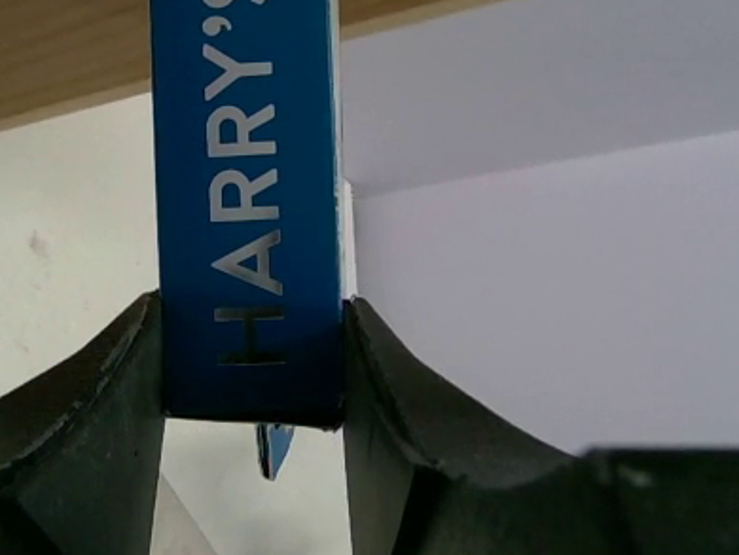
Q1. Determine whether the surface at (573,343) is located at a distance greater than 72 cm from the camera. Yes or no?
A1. yes

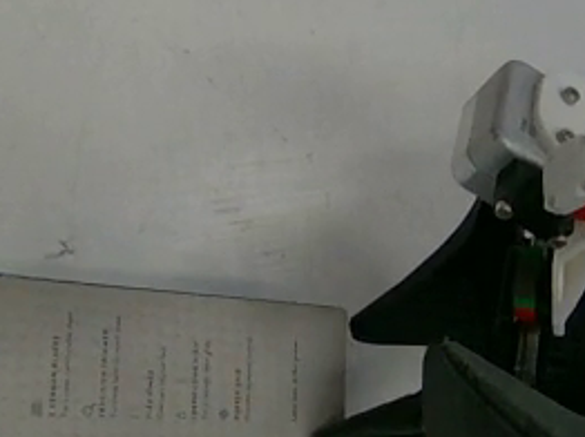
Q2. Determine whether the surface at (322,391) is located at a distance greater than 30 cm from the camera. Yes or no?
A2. yes

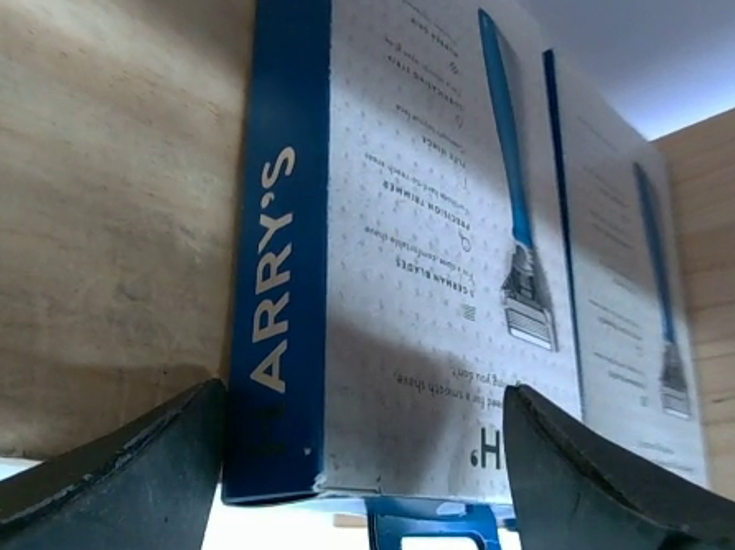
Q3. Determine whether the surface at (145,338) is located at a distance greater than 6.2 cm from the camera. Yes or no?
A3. yes

